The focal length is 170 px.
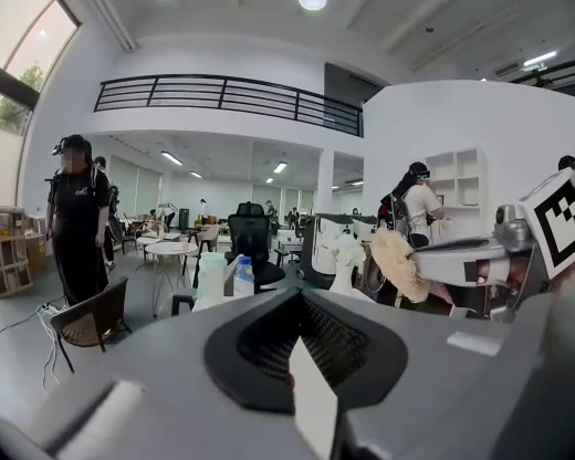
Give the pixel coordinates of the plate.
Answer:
(314,409)

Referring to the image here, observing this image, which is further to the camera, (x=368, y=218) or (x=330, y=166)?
(x=330, y=166)

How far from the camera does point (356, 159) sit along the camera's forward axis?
3.381 m

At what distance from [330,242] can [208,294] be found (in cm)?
43.2

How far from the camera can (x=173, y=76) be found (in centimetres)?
211.5

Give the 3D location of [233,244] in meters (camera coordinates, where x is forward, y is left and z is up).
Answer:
(1.914, 0.624, -0.181)

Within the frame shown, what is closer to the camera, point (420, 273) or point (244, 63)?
point (420, 273)

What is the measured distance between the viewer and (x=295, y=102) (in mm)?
2908

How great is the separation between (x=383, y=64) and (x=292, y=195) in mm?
4835

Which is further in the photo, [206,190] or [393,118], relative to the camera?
[206,190]

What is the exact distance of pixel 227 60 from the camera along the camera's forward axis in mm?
2316

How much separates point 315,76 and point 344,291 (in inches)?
175.01

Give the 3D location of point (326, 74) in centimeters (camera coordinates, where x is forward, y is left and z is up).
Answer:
(303.9, -95.6, 386.5)

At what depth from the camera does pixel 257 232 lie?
2014 mm

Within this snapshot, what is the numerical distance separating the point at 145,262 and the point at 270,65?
15.600 ft

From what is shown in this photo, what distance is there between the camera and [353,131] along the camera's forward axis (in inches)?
130.11

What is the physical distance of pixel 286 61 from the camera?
103.55 inches

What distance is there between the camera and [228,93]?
2.526 m
